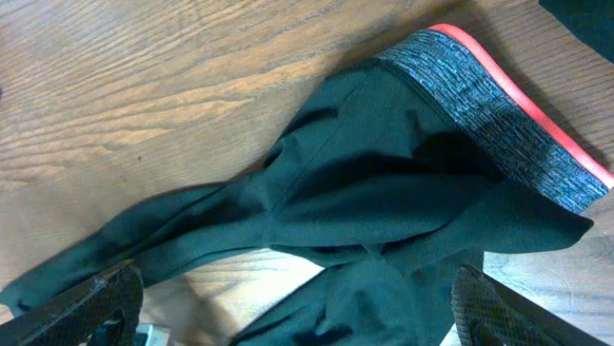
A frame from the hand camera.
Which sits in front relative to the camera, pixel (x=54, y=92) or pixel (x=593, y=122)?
pixel (x=593, y=122)
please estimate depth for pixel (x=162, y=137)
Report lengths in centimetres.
36.9
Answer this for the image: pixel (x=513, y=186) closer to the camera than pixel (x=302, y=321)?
Yes.
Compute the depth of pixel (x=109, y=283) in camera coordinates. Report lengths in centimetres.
7.9
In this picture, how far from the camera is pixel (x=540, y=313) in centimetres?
7.2
